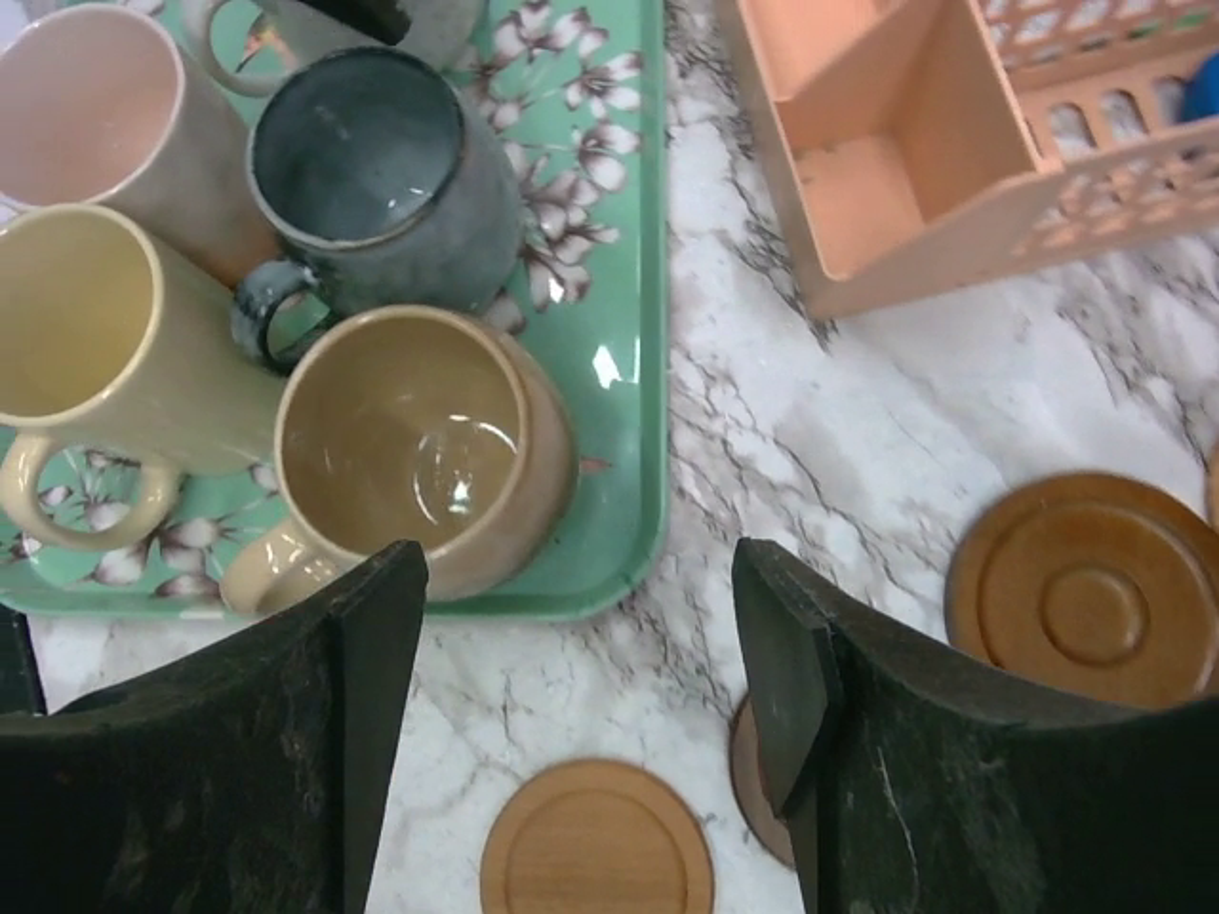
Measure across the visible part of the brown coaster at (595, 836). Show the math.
Actual size ≈ 8.3 cm
Edges: (488, 836), (701, 836)
Size in the image = 701 - 488 = 213 px
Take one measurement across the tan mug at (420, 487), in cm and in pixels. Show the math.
Actual size ≈ 9.4 cm
Edges: (277, 439), (551, 531)
Size in the image = √((551 - 277)² + (531 - 439)²) = 289 px
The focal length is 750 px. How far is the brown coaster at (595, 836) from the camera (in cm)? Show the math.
Depth = focal length × actual size / size in the image = 750 × 8.3 / 213 = 29.2 cm
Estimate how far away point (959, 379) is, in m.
0.316
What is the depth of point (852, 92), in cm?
30.8
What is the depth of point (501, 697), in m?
0.307
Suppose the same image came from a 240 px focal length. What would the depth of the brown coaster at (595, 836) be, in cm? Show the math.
Depth = focal length × actual size / size in the image = 240 × 8.3 / 213 = 9.4 cm
